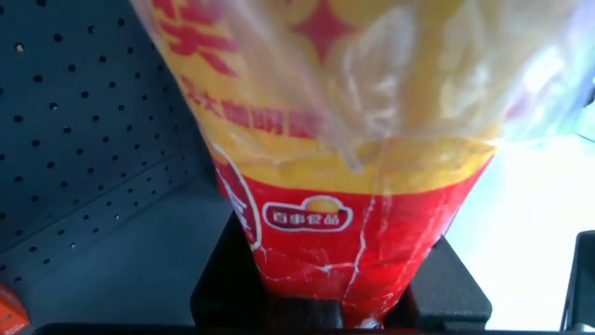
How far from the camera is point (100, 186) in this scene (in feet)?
1.036

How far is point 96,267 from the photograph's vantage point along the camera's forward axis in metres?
0.317

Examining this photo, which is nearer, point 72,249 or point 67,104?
point 67,104

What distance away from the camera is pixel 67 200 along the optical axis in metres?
0.292

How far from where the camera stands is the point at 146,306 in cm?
29.6

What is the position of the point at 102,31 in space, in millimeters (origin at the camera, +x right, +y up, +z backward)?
(-160, 115, -250)

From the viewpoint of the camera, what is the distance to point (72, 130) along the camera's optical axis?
0.267 metres

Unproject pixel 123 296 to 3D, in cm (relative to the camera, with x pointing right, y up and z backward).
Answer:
(-17.2, -12.3, -30.0)

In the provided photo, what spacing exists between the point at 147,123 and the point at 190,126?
5.8cm

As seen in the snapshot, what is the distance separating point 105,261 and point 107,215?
0.162 feet

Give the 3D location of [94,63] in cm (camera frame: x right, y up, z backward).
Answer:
(-17.1, 9.0, -25.6)

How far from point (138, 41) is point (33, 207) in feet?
0.572

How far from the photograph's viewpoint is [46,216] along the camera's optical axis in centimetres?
28.3

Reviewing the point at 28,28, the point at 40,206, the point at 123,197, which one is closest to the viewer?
the point at 28,28

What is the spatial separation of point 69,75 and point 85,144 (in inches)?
2.55

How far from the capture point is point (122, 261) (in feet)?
1.070

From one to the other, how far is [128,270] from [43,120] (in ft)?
0.543

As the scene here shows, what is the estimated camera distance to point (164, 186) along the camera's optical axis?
0.384 meters

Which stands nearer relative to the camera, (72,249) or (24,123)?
(24,123)

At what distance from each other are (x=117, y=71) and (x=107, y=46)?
0.88 inches

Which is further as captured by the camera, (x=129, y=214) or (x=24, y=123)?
(x=129, y=214)

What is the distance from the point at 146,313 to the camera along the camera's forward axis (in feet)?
0.957

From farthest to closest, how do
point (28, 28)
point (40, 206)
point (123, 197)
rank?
1. point (123, 197)
2. point (40, 206)
3. point (28, 28)
